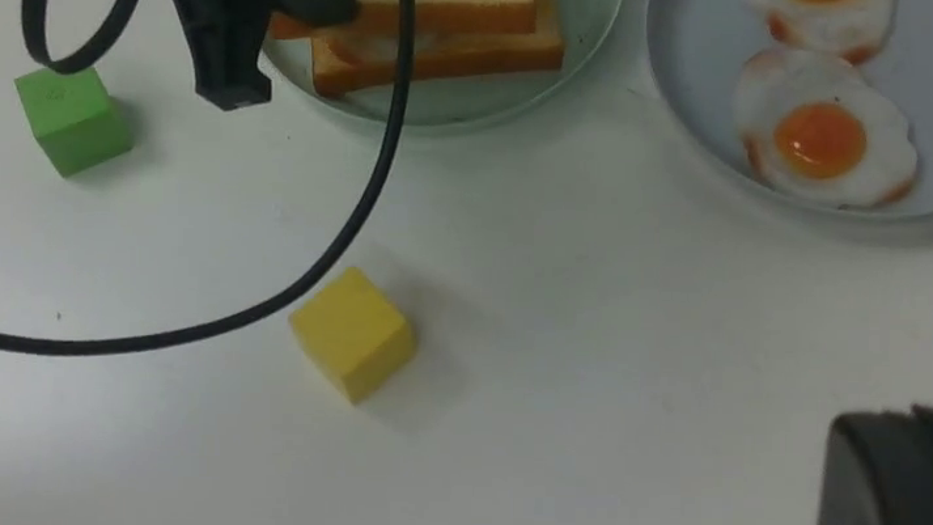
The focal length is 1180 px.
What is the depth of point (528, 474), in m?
0.47
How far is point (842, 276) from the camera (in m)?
0.50
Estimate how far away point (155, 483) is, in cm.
47.7
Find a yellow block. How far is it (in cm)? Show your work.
Location: (352, 329)
Edges: (318, 294), (390, 375)
Size in pixels = √((390 - 318)² + (375 - 294)²) = 108 px
Actual size ≈ 4.4 cm
Depth = focal length · actual size / size in pixels = 1180 · 4.4 / 108 = 48.1 cm
